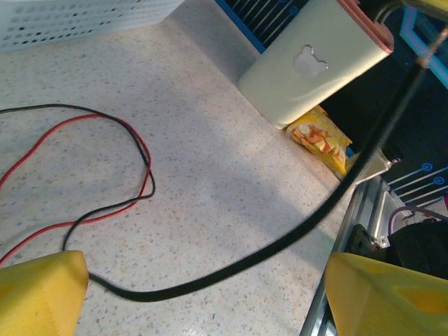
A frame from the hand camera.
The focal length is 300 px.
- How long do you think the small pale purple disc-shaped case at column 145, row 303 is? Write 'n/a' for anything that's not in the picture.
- n/a
